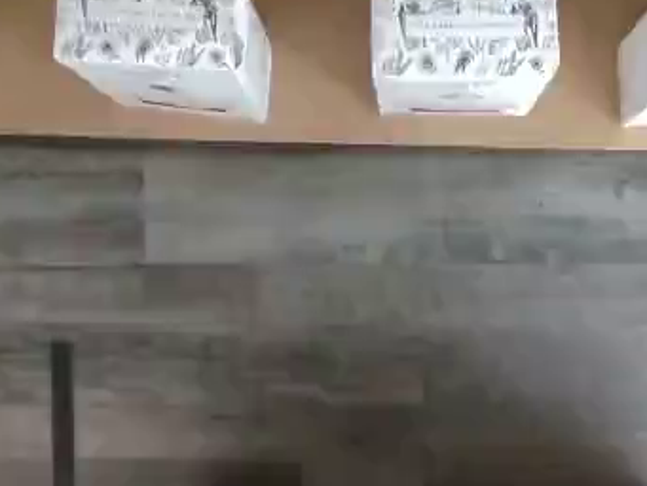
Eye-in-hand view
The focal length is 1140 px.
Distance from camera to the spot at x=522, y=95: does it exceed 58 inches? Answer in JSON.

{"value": false}

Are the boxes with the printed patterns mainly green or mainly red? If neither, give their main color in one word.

White

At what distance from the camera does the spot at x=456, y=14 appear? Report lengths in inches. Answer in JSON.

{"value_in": 28.9}

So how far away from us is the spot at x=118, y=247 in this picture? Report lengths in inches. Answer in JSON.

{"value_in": 40.0}

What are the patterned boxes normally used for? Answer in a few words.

Holding or packaging things.

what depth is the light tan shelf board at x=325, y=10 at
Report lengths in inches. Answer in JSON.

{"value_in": 35.9}

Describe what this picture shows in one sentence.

White boxes with dark printed patterns sit on a tan surface, above a greyish wood-look plank floor.

